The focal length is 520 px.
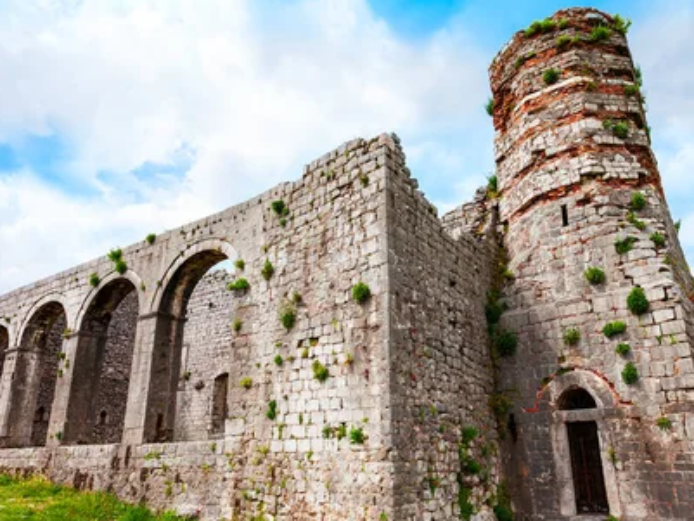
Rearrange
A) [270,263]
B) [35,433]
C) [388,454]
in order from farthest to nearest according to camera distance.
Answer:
[35,433] → [270,263] → [388,454]

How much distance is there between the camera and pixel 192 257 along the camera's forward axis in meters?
13.4

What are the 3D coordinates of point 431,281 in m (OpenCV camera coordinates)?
(1.62, 0.40, 9.78)

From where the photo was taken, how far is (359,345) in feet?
28.3

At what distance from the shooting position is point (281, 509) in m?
8.78

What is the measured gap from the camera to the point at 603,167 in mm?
10684

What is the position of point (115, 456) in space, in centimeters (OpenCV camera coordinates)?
(-535, 456, 1246)

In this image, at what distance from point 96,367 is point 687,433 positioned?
48.1 ft

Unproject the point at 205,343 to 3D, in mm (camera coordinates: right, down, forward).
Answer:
(-5251, 3135, 19978)

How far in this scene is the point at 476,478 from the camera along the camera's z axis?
8.93 metres

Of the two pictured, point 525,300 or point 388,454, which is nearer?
point 388,454

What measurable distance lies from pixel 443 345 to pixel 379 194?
3.01 metres

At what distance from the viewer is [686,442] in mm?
7913

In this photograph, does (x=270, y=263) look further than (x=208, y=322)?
No

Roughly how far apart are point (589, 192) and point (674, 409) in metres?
4.58

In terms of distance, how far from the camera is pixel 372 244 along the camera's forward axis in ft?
29.8

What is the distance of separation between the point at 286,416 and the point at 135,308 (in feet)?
48.1

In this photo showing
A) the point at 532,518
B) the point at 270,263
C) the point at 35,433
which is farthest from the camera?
the point at 35,433

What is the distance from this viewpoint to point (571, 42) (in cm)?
1220

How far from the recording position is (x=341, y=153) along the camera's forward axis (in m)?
10.4

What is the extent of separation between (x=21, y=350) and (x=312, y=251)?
478 inches

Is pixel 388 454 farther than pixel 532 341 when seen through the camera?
No

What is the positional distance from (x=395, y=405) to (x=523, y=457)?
12.2 feet
